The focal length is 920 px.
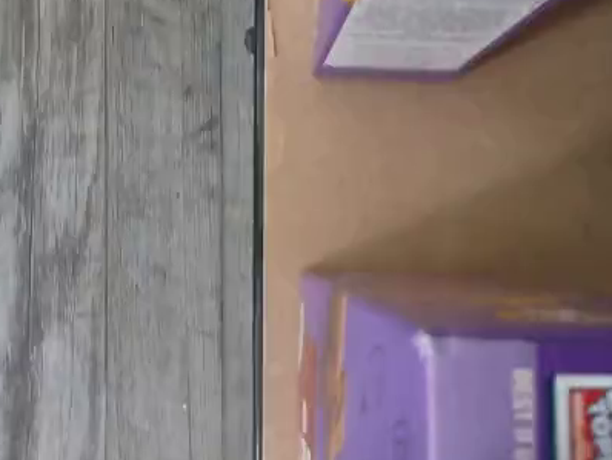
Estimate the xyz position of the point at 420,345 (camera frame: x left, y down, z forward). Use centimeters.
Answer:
(-1.4, 1.4, 11.4)

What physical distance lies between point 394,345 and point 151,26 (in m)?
0.274

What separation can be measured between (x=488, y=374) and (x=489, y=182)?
21.1 cm

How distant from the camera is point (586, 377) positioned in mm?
110

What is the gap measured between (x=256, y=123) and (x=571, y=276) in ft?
0.386

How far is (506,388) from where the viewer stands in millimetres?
110

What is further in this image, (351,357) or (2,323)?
(2,323)

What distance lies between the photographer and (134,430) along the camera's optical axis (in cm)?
37.2

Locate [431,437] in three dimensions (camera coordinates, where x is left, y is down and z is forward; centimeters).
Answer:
(-1.5, 2.4, 11.0)

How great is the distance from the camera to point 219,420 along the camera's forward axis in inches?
14.77

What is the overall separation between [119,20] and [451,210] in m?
0.159

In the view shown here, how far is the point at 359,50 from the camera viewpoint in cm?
26.2

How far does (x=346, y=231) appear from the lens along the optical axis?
0.312m

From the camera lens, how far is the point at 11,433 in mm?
368

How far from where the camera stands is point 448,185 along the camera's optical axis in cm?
31.4

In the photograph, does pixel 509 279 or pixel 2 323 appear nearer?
pixel 509 279

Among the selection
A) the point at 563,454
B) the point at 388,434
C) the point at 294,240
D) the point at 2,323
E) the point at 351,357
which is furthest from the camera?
the point at 2,323

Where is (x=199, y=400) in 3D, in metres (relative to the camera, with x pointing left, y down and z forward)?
(0.043, 0.069, 0.375)

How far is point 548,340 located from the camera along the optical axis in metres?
0.111

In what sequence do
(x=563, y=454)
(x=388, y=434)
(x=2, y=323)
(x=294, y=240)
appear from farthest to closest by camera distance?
(x=2, y=323)
(x=294, y=240)
(x=388, y=434)
(x=563, y=454)

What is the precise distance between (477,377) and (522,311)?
3.2 centimetres

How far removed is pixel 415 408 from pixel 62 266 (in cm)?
27.8

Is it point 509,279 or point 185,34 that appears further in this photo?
point 185,34
